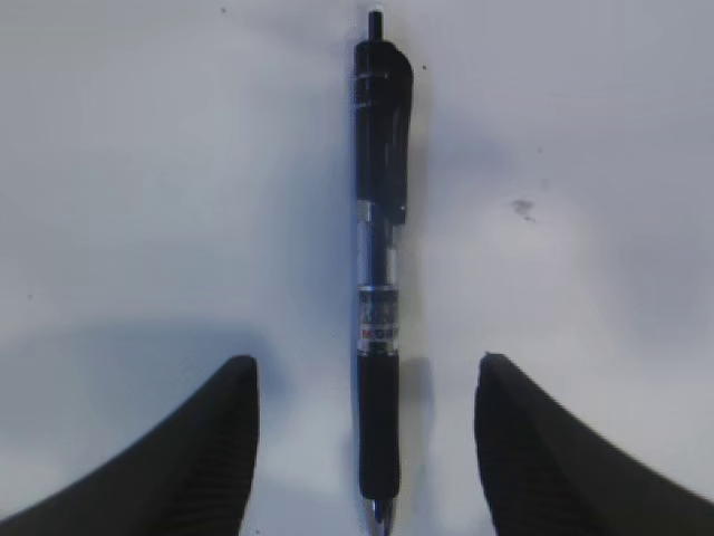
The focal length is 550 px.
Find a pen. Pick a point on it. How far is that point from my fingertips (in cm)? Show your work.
Where the fingertips would meet: pixel (367, 395), depth ≈ 12.0 cm
Pen: pixel (379, 303), depth ≈ 14.2 cm
Forward = object depth - fingertip depth = 14.2 - 12.0 = 2.2 cm
Right of the fingertips ≈ 0.4 cm
Down from the fingertips ≈ -1.8 cm
Straight-line distance = √(forward² + right² + down²) = √(2.2² + 0.4² + (-1.8)²) = 2.9 cm
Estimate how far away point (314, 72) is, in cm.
15.1
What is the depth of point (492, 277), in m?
0.150
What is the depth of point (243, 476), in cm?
10.6
